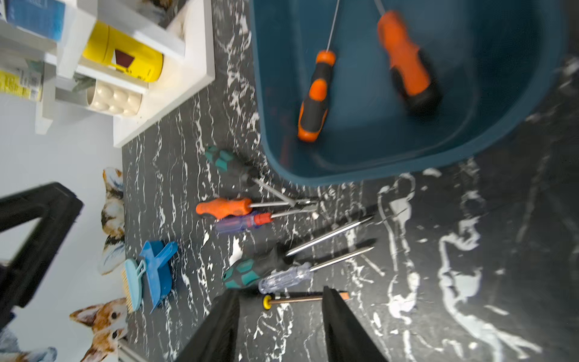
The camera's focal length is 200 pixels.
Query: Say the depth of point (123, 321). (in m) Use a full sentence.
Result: In this image, the depth of point (123, 321) is roughly 0.589 m.
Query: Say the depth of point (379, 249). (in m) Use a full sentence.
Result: In this image, the depth of point (379, 249) is roughly 0.180 m.
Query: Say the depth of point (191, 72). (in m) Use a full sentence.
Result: In this image, the depth of point (191, 72) is roughly 0.347 m.
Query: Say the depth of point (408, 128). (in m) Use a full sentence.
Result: In this image, the depth of point (408, 128) is roughly 0.168 m.
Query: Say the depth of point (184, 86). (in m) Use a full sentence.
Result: In this image, the depth of point (184, 86) is roughly 0.360 m.
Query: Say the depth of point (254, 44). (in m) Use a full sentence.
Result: In this image, the depth of point (254, 44) is roughly 0.186 m.
